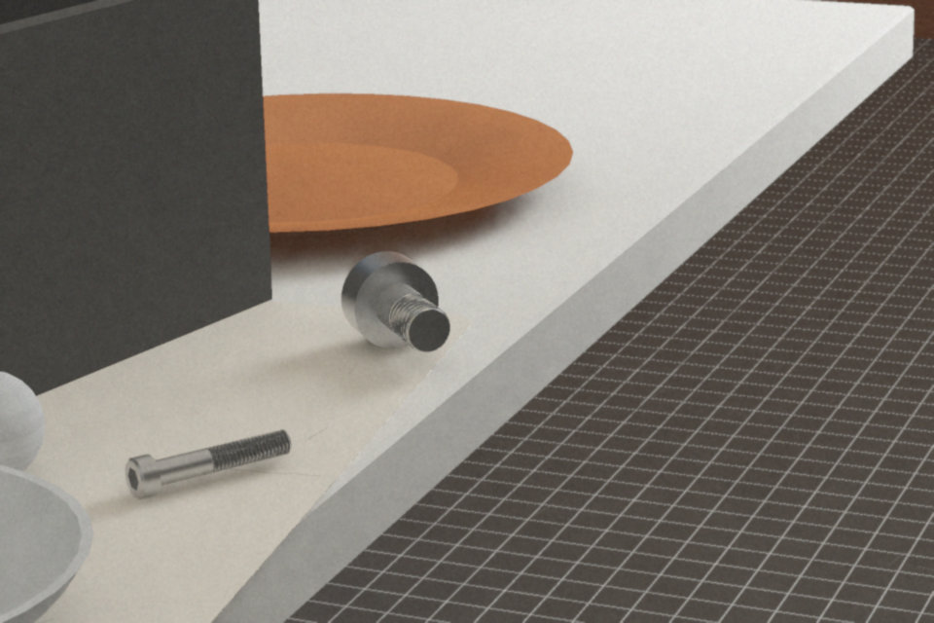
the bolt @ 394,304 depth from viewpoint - 0.85 metres.
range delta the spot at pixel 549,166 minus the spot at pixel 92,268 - 0.19 metres.
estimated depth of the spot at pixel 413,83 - 1.25 metres.
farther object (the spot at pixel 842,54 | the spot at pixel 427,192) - The spot at pixel 842,54.
